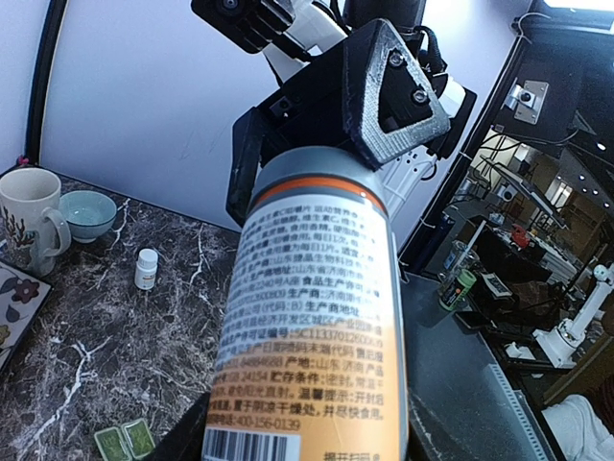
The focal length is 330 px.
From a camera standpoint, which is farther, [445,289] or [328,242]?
[445,289]

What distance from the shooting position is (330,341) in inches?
2.66

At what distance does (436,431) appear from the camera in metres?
0.07

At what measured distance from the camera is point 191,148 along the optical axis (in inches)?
26.65

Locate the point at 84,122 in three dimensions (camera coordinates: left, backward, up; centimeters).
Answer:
(48.8, -61.3, 24.9)

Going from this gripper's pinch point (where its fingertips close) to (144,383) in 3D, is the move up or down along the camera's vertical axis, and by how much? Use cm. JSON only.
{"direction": "down", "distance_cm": 12.9}

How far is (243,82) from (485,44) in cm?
56.5

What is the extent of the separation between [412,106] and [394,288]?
0.10 m

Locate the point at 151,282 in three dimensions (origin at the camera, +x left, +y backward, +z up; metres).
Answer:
(0.226, -0.464, -0.077)

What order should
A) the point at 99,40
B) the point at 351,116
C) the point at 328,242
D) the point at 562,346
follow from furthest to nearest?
the point at 562,346
the point at 99,40
the point at 351,116
the point at 328,242

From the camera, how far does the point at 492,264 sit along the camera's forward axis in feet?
9.92

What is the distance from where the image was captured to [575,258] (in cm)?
341.0

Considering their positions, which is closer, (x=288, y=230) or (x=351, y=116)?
(x=288, y=230)

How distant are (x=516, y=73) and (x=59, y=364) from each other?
3.391ft

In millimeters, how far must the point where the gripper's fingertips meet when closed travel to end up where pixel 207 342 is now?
384

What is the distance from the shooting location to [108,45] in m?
0.54

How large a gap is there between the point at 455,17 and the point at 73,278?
2.896ft

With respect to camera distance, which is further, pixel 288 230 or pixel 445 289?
pixel 445 289

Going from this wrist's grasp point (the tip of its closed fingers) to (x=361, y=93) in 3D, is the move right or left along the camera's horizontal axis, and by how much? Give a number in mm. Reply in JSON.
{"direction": "right", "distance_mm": 20}

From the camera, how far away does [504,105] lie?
0.67 meters

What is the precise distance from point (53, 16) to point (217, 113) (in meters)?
0.46

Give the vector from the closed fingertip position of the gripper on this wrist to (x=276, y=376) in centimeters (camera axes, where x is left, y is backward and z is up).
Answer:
(0.7, 2.9, 2.5)

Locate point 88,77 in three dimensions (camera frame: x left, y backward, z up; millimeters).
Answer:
(462, -567, 339)

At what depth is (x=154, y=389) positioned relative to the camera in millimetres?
340

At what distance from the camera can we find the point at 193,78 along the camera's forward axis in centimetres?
60.3

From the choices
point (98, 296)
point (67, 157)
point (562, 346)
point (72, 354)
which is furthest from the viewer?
point (562, 346)

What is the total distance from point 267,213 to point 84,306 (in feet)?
1.38
